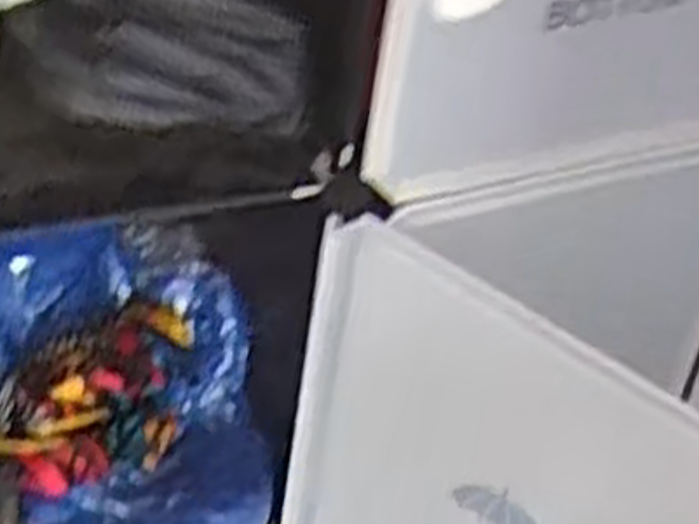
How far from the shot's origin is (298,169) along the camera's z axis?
837 millimetres

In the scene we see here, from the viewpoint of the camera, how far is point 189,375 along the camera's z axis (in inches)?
41.66

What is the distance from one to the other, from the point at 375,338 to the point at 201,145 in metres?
0.171

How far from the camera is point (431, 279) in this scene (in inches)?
31.18

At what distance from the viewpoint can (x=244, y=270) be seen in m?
1.125

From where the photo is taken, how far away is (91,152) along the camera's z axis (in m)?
0.793

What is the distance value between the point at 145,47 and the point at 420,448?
31.7cm

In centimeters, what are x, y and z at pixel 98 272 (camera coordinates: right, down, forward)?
(-21.1, 0.8, 108.3)

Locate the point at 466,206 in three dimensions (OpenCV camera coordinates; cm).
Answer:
(7.8, -3.8, 86.9)

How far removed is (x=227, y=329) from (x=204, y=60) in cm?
32.5

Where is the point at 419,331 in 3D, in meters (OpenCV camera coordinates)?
(0.043, 0.043, 0.820)

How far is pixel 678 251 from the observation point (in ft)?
3.399

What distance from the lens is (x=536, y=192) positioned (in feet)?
2.944

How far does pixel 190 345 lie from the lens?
1073 mm

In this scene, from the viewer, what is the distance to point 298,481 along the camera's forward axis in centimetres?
96.6

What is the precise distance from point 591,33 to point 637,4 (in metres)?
0.036
